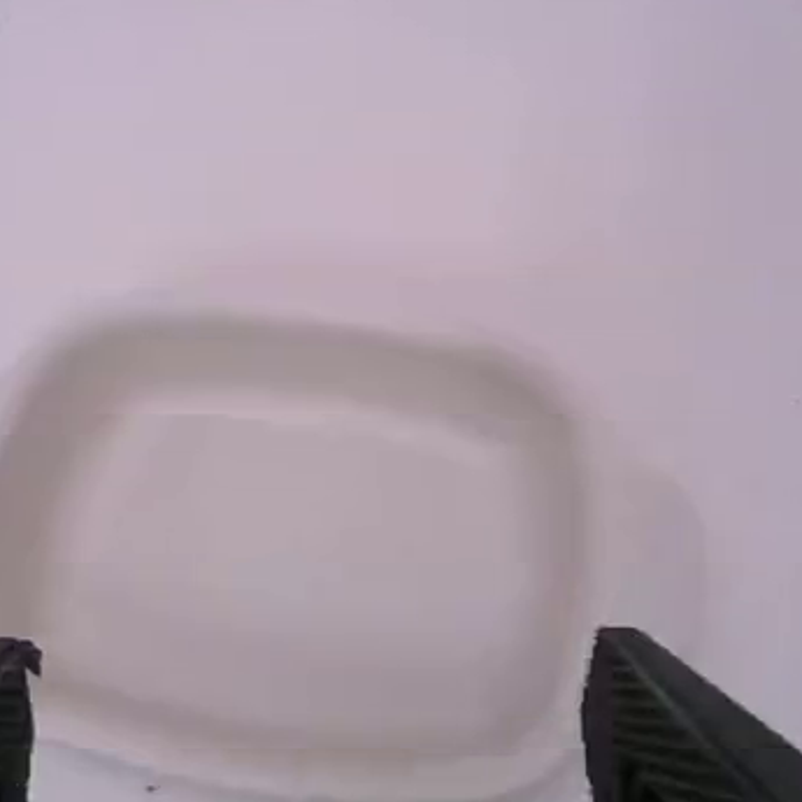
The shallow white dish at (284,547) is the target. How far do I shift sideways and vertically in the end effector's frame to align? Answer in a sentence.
To center the shallow white dish at (284,547) on the tool axis, the gripper moves 1.0 centimetres to the left and 11.7 centimetres down.

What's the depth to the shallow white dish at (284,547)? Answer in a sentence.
The shallow white dish at (284,547) has a depth from the camera of 30.1 centimetres.

